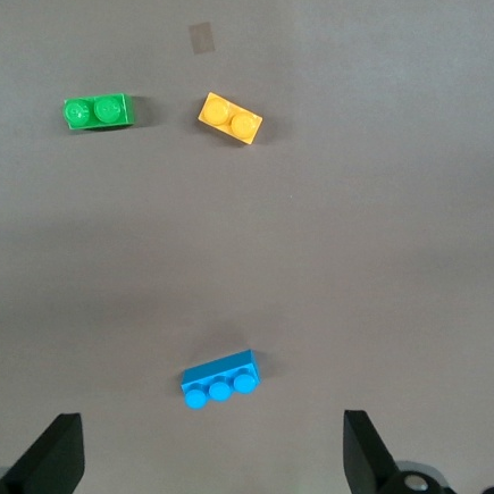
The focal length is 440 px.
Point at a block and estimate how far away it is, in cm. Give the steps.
Location: (223, 115)
Opposite edges: (204, 105), (257, 131)
Span in pixels = √((257 − 204)² + (131 − 105)²) = 59 px
Actual span ≈ 6.1 cm
Depth = focal length × actual span / span in pixels = 440 × 6.1 / 59 = 45.5 cm
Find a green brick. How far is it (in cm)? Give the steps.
Location: (97, 111)
Opposite edges: (64, 114), (133, 109)
Span in pixels = √((133 − 64)² + (114 − 109)²) = 69 px
Actual span ≈ 6.9 cm
Depth = focal length × actual span / span in pixels = 440 × 6.9 / 69 = 44.0 cm
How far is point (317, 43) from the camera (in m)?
0.48
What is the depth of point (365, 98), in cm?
50.0
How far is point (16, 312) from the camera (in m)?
0.55
